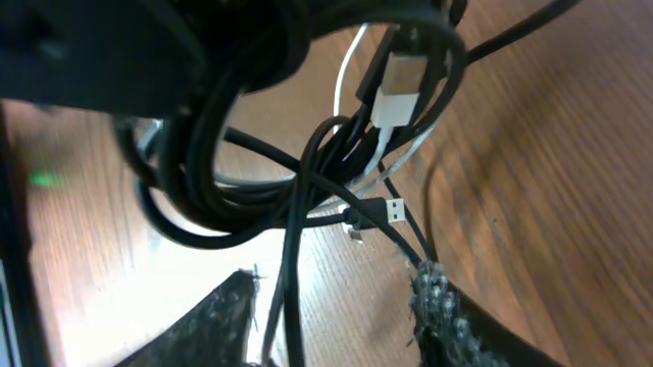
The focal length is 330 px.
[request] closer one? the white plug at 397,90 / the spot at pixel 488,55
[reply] white plug at 397,90
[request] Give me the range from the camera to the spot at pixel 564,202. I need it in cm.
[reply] 22.4
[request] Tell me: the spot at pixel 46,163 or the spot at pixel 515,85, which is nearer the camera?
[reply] spot at pixel 515,85
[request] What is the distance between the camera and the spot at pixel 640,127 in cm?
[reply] 22.0
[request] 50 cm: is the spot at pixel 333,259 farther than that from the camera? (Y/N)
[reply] N
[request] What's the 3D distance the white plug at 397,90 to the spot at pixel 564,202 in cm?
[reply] 19.5
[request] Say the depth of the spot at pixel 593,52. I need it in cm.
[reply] 23.3
